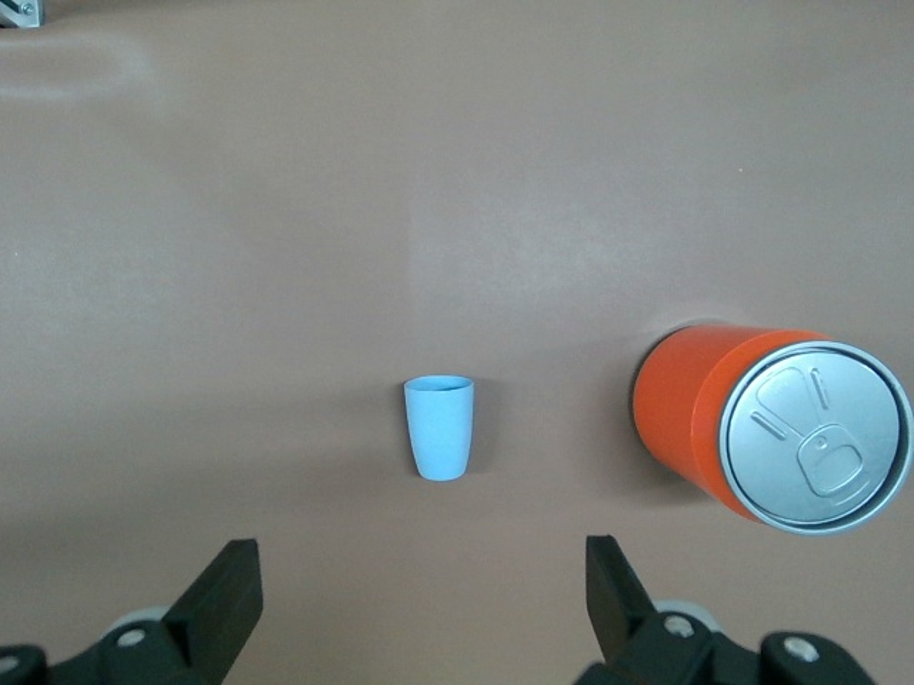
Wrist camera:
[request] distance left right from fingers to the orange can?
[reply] right by 288 millimeters
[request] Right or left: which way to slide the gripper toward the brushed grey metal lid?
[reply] right
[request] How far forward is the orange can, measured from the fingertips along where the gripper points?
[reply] about 292 millimeters
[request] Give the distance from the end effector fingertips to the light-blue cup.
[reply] about 434 millimeters
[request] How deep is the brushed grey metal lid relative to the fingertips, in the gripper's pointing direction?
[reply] about 292 millimeters
